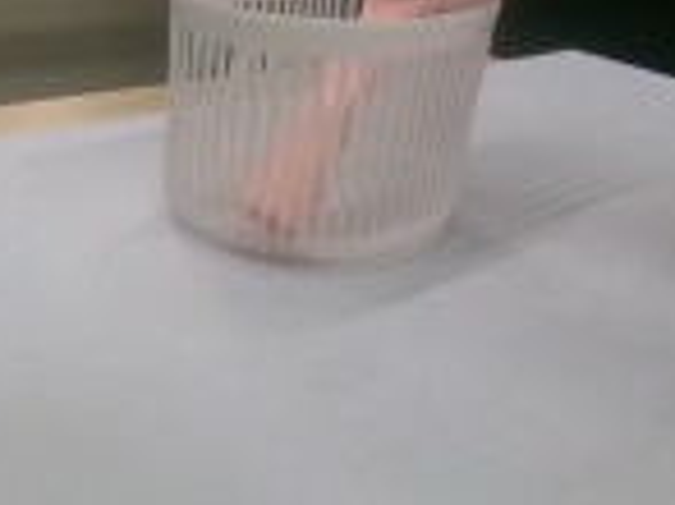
### Which of pixel (640, 314) and pixel (617, 387) is the camera farther from?
Pixel (640, 314) is further away.

### Estimate the camera's range to the basket seen at (328, 121).
Roughly 350 millimetres.

### Has pixel (443, 144) got more than 180 millimetres of space between it and the camera? Answer yes or no.
yes

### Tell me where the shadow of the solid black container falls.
The container is not solid black but whitish with slots, and its shadow falls to the right.

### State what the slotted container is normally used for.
Holding small items

### Assess if pixel (190, 383) is at a larger distance from the camera than pixel (314, 227). Answer yes or no.
no

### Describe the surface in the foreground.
It is a plain, pale grey or white surface, like a covered tabletop.

